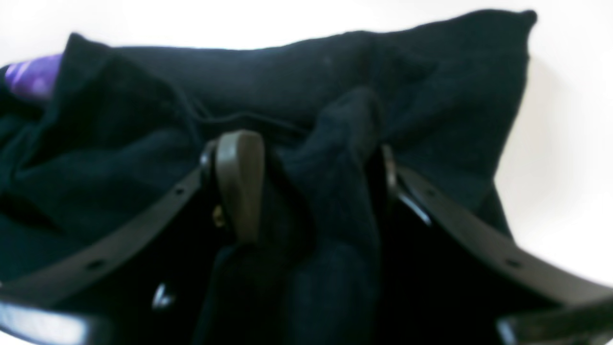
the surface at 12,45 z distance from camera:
19.2 cm
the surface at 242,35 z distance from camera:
15.1 cm
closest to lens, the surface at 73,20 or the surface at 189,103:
the surface at 189,103
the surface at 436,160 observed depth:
10.8 cm
